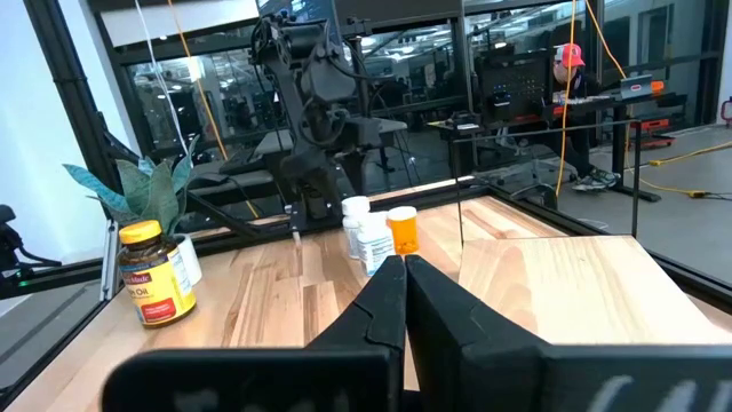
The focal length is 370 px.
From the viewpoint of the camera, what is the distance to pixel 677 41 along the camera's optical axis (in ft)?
13.061

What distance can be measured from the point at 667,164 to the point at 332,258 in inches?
154.47

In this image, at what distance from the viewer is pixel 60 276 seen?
2.214 ft

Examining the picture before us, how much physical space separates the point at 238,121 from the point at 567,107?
2675 millimetres

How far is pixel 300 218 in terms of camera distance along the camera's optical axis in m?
0.756

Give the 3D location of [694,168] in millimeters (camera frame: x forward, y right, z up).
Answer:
(3145, 2761, 328)

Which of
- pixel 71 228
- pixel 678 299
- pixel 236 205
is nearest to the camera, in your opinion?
pixel 678 299

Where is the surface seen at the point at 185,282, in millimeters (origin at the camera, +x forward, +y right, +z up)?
(500, -254, -102)

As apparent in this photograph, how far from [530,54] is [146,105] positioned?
3.090 metres

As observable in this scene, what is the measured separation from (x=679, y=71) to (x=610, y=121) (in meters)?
2.176

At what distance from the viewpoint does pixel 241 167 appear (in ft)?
3.739

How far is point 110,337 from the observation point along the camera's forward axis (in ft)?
1.578

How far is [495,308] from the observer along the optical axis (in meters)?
0.345

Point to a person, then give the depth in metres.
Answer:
(569, 69), 2.344 metres

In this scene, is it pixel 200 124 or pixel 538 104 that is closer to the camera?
pixel 538 104

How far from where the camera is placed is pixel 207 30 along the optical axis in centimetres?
312.5

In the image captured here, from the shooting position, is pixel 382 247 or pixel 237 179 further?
pixel 237 179

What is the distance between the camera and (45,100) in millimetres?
2699
